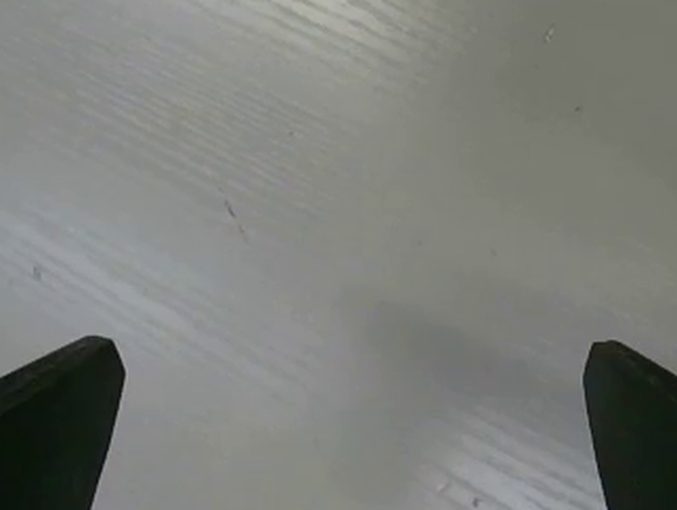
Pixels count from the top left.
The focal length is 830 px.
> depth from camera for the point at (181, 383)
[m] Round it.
0.27 m
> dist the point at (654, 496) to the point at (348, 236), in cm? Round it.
15 cm
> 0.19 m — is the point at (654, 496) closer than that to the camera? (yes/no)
yes
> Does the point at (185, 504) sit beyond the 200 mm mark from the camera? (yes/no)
yes
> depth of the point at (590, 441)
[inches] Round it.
10 in
